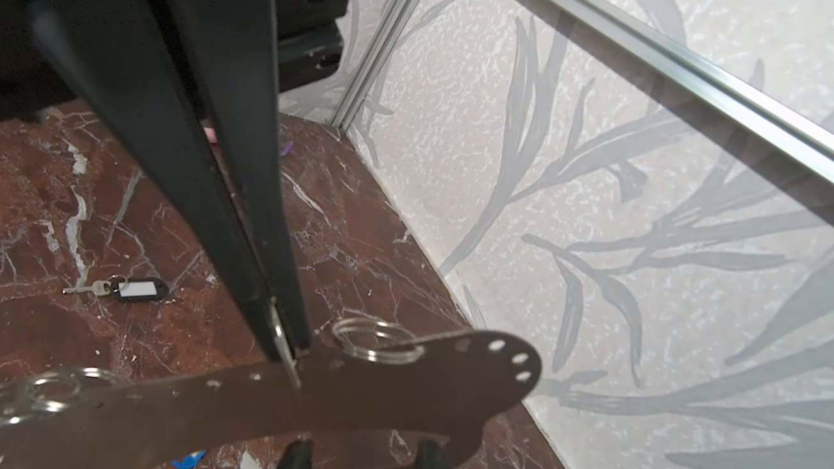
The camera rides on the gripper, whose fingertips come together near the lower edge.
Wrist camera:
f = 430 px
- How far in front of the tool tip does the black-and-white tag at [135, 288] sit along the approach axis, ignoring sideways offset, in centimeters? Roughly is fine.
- Close to 25 centimeters.
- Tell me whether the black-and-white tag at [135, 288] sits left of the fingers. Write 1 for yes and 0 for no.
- 1
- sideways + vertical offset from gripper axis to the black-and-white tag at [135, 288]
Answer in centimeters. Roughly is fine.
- You'd move 19 centimeters to the left and 14 centimeters down.
